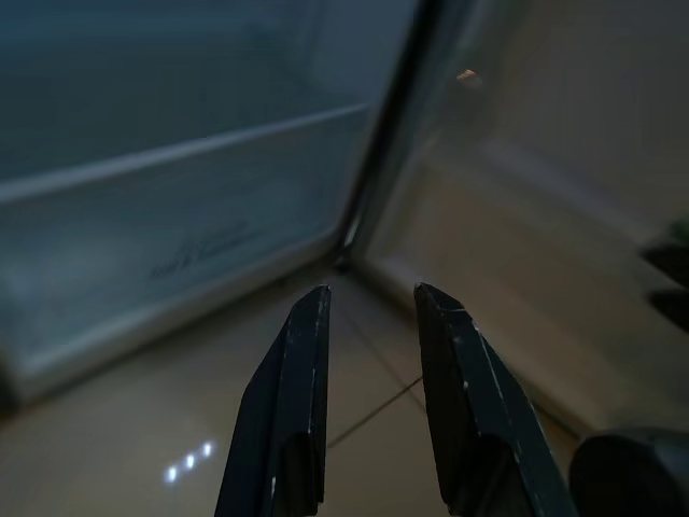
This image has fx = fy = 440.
- Point <480, 100> or point <490, 379>: which one is farther away from the camera? Tell me briefly.
- Seen from the camera, of point <480, 100> and point <490, 379> the further one is point <480, 100>.
- Point <315, 335> or point <353, 323>: which one is farther away from the camera? Tell me briefly.
- Seen from the camera, of point <315, 335> and point <353, 323> the further one is point <353, 323>.
- Point <276, 391> or point <406, 238>: which one is farther away from the camera? Tell me briefly.
- Seen from the camera, of point <276, 391> and point <406, 238> the further one is point <406, 238>.
